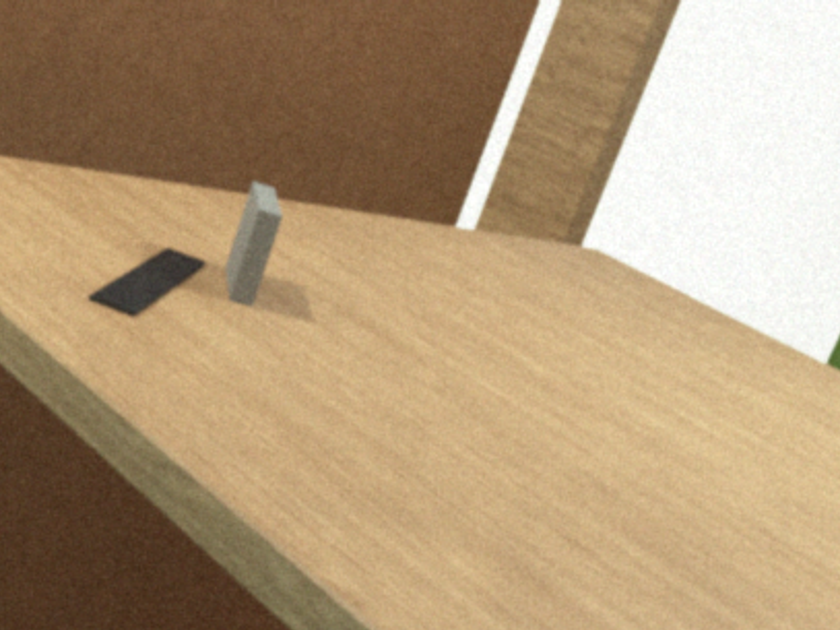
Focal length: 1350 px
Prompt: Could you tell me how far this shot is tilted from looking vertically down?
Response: 76°

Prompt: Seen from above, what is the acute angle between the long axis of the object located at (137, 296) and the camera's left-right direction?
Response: 84°

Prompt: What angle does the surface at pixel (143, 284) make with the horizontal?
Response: 0°

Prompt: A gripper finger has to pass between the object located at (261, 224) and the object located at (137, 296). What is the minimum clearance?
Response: 0.016 m

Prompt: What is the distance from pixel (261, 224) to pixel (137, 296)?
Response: 0.109 m

